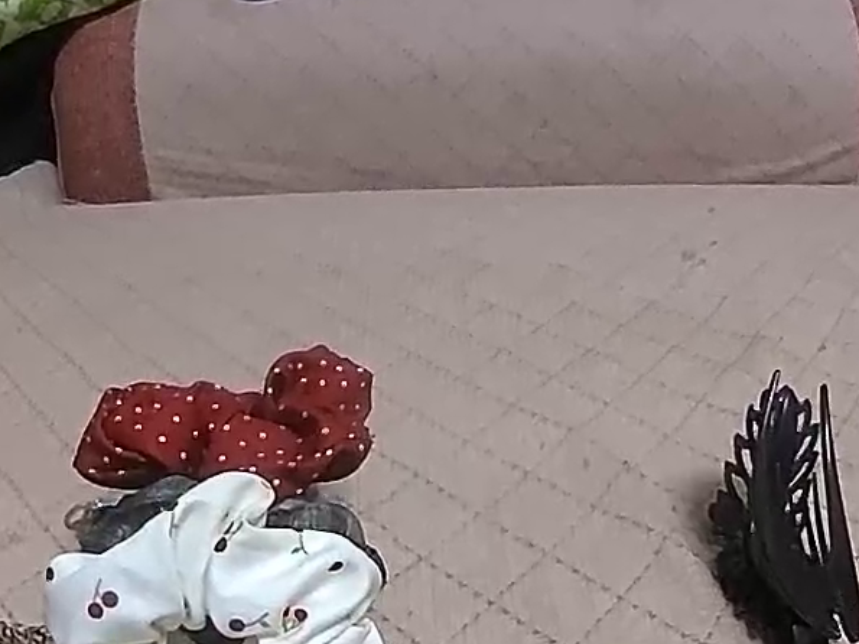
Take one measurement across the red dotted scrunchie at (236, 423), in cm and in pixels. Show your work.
True size ≈ 9.5 cm
Edge pixels: (73, 468), (372, 406)
Size in pixels = √((372 - 73)² + (468 - 406)²) = 305 px
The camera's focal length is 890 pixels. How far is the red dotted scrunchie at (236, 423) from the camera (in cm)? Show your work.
Depth = focal length · true size / size in pixels = 890 · 9.5 / 305 = 27.7 cm
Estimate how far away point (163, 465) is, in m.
0.25
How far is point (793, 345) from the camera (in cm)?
43.3
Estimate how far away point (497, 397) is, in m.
0.41
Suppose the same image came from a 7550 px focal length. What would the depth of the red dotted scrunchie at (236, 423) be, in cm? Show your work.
Depth = focal length · true size / size in pixels = 7550 · 9.5 / 305 = 235.2 cm
